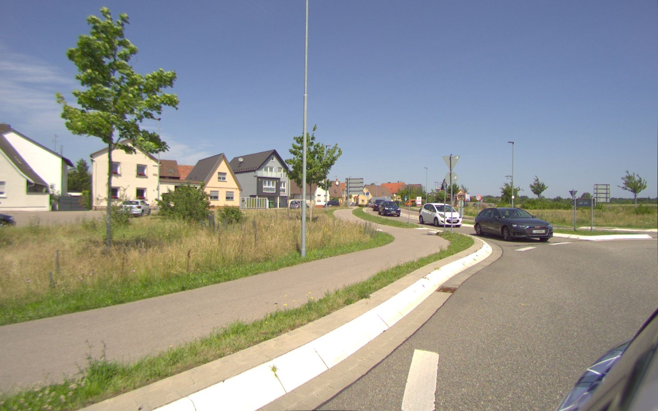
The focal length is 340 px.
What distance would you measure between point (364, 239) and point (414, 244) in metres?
1.96

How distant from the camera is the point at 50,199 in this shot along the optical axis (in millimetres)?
37249

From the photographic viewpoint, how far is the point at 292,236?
1104cm

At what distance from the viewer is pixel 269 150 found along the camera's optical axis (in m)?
65.7

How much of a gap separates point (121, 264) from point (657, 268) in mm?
12018

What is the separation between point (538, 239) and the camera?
49.2 feet

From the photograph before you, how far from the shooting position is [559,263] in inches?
342

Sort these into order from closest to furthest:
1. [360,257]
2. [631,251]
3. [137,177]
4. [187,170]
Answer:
[360,257], [631,251], [137,177], [187,170]

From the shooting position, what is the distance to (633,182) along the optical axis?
165 ft

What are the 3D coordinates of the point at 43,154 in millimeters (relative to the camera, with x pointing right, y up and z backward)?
(-34292, 5534, -41432)

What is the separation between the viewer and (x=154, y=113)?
8.33 metres

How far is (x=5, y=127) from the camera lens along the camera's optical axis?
1565 inches

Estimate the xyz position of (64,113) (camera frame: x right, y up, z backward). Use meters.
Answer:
(-6.51, 2.13, -8.51)

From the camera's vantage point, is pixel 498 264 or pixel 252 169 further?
pixel 252 169

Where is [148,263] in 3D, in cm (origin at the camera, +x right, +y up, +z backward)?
(-358, -122, -693)

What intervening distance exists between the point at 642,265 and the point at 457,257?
4394 millimetres

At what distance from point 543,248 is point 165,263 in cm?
1190

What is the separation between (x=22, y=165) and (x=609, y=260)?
48680 millimetres

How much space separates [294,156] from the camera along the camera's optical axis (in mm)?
21412

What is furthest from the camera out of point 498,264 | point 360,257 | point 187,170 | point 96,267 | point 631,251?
point 187,170

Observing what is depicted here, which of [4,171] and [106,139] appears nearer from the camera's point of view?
[106,139]

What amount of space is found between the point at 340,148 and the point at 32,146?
1591 inches

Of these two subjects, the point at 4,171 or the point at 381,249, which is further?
the point at 4,171
